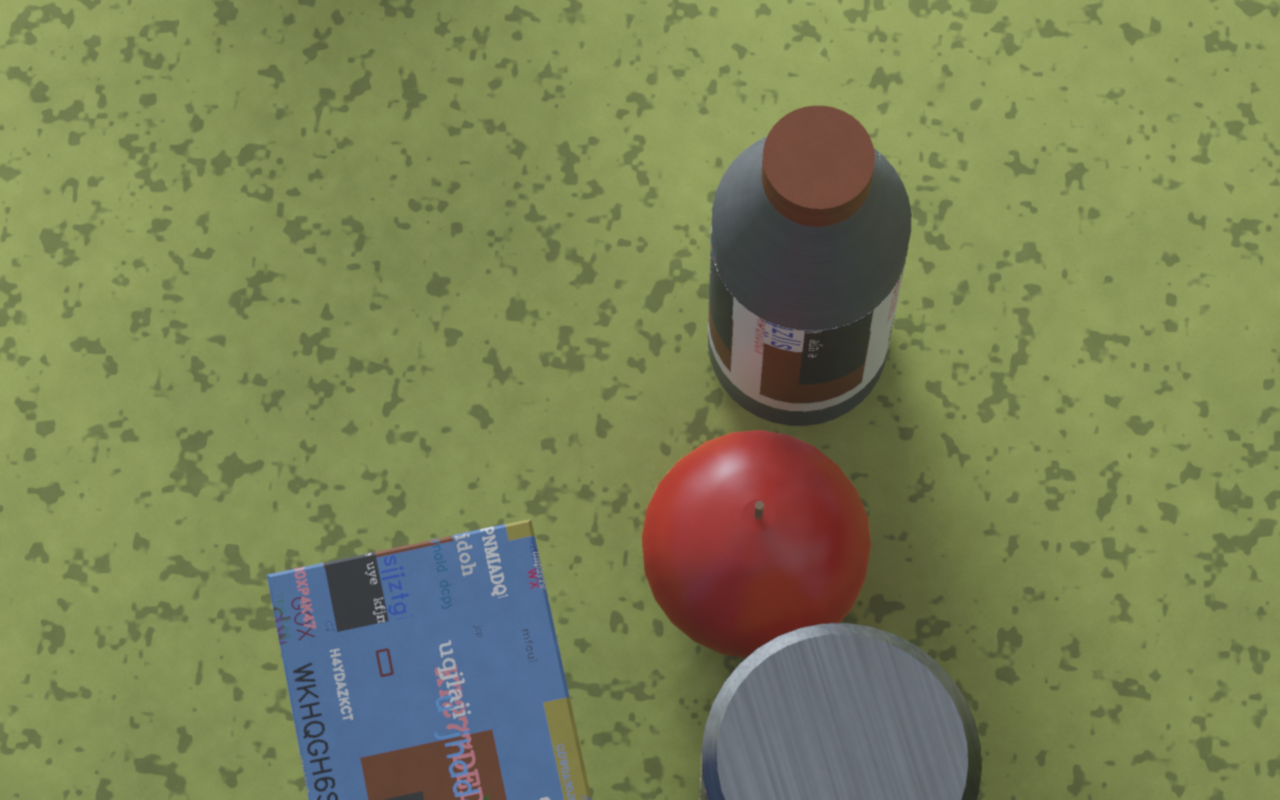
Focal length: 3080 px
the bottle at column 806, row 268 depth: 84.5 cm
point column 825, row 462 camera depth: 89.8 cm
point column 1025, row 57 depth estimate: 99.2 cm
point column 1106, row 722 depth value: 92.3 cm
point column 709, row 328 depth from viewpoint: 94.0 cm
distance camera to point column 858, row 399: 95.0 cm
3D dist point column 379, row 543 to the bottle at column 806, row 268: 17.8 cm
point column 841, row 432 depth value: 95.3 cm
